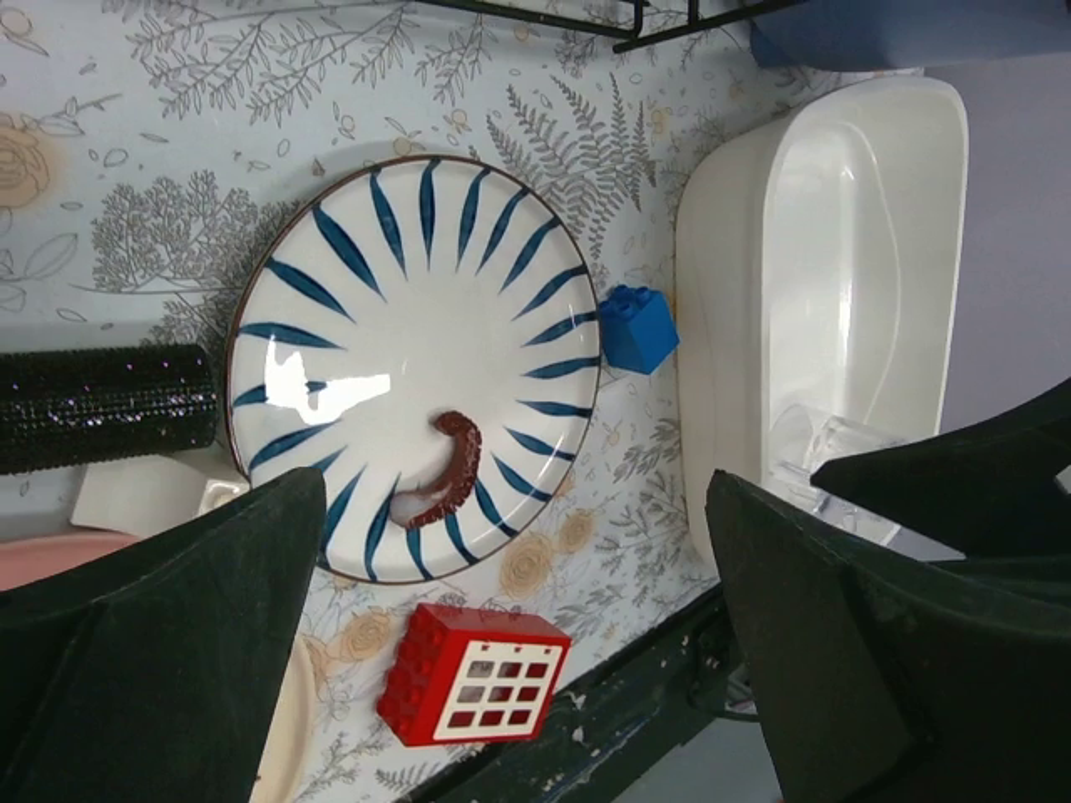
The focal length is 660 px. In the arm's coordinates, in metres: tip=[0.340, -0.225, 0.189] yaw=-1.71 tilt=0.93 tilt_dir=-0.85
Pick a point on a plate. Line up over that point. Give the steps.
Plate: pixel (425, 291)
Spot straight below the gripper: (266, 384)
Error right in the picture ≈ 0.078 m
Error up in the picture ≈ 0.035 m
Picture right, in the arm's axes = (cos(yaw), sin(yaw)) = (cos(-1.71), sin(-1.71)) = (-0.139, -0.990)
Picture up, in the arm's axes = (-sin(yaw), cos(yaw)) = (0.990, -0.139)
Move = error right × picture right + error up × picture up = 0.078 × (-0.139, -0.990) + 0.035 × (0.990, -0.139) = (0.024, -0.082) m
Goal = tip + move = (0.340, -0.225) + (0.024, -0.082) = (0.364, -0.307) m
Length of the move = √(0.024² + (-0.082)²) = 0.085 m
Already lined up (within 0.02 m)? 0.085 ≥ 0.02, so no
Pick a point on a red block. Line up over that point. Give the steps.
Red block: pixel (474, 676)
Spot straight below the gripper: (266, 384)
Error right in the picture ≈ 0.088 m
Error up in the picture ≈ -0.163 m
Picture right, in the arm's axes = (cos(yaw), sin(yaw)) = (cos(-1.71), sin(-1.71)) = (-0.139, -0.990)
Picture up, in the arm's axes = (-sin(yaw), cos(yaw)) = (0.990, -0.139)
Move = error right × picture right + error up × picture up = 0.088 × (-0.139, -0.990) + (-0.163) × (0.990, -0.139) = (-0.174, -0.064) m
Goal = tip + move = (0.340, -0.225) + (-0.174, -0.064) = (0.166, -0.289) m
Length of the move = √((-0.174)² + (-0.064)²) = 0.185 m
Already lined up (within 0.02 m)? 0.185 ≥ 0.02, so no
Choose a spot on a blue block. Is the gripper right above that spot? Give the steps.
Blue block: pixel (641, 338)
Spot straight below the gripper: (266, 384)
Error right in the picture ≈ 0.201 m
Error up in the picture ≈ 0.006 m
Picture right, in the arm's axes = (cos(yaw), sin(yaw)) = (cos(-1.71), sin(-1.71)) = (-0.139, -0.990)
Picture up, in the arm's axes = (-sin(yaw), cos(yaw)) = (0.990, -0.139)
Move = error right × picture right + error up × picture up = 0.201 × (-0.139, -0.990) + 0.006 × (0.990, -0.139) = (-0.022, -0.200) m
Goal = tip + move = (0.340, -0.225) + (-0.022, -0.200) = (0.318, -0.425) m
Length of the move = √((-0.022)² + (-0.200)²) = 0.201 m
Lined up (within 0.02 m)? 0.201 ≥ 0.02, so no
